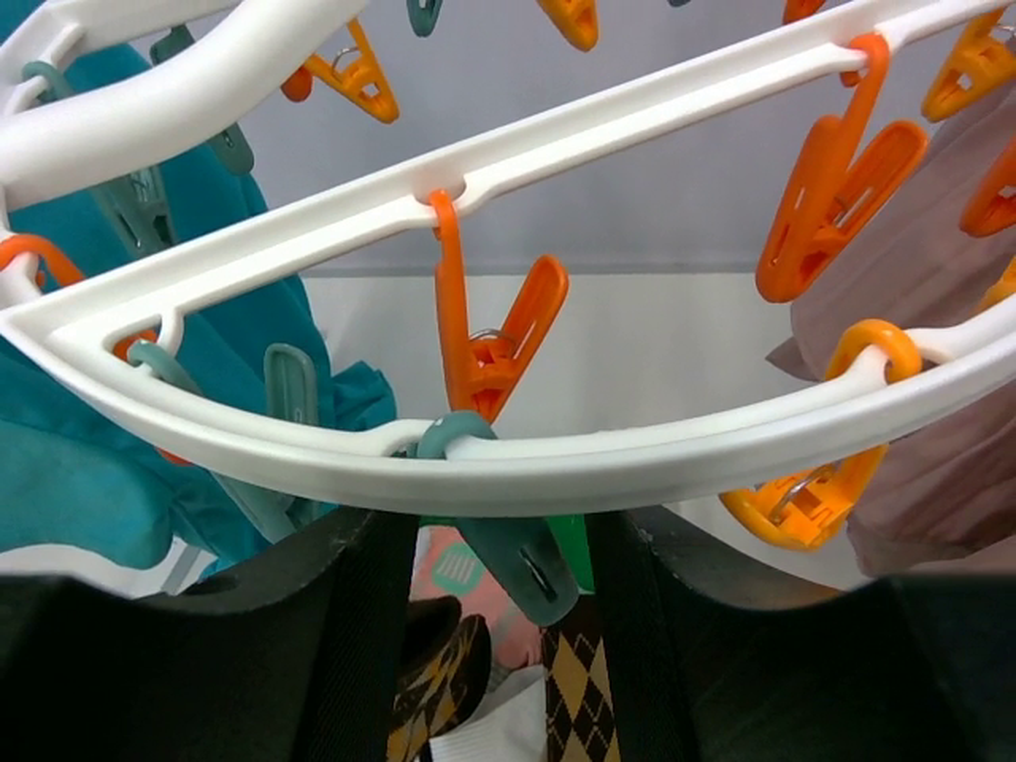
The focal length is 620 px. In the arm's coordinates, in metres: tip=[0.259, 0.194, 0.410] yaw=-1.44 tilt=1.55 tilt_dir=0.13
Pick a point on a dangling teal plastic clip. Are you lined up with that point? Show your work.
Dangling teal plastic clip: at (259, 504)
Spot straight below the gripper: (582, 730)
Gap right in the picture ≈ -0.043 m
Gap up in the picture ≈ -0.020 m (measured parallel to the ground, though from here the point appears above the landing spot)
Picture right, in the arm's axes = (cos(yaw), sin(yaw)) = (cos(-1.44), sin(-1.44)) = (0.130, -0.991)
Picture up, in the arm's axes = (-sin(yaw), cos(yaw)) = (0.991, 0.130)
Move = gap right * picture right + gap up * picture up = -0.043 * (0.130, -0.991) + (-0.020) * (0.991, 0.130) = (-0.025, 0.040) m
Goal = tip + move = (0.259, 0.194) + (-0.025, 0.040) = (0.234, 0.234) m
Length of the move = sqrt((-0.025)^2 + 0.040^2) = 0.047 m
Lined up (within 0.02 m)? 0.047 >= 0.02, so no
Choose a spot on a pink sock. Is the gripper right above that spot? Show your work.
Pink sock: at (453, 570)
Spot straight below the gripper: (582, 730)
Gap right in the picture ≈ -0.101 m
Gap up in the picture ≈ 0.130 m
Picture right, in the arm's axes = (cos(yaw), sin(yaw)) = (cos(-1.44), sin(-1.44)) = (0.130, -0.991)
Picture up, in the arm's axes = (-sin(yaw), cos(yaw)) = (0.991, 0.130)
Move = gap right * picture right + gap up * picture up = -0.101 * (0.130, -0.991) + 0.130 * (0.991, 0.130) = (0.116, 0.117) m
Goal = tip + move = (0.259, 0.194) + (0.116, 0.117) = (0.375, 0.311) m
Length of the move = sqrt(0.116^2 + 0.117^2) = 0.165 m
Lined up (within 0.02 m)? 0.165 >= 0.02, so no
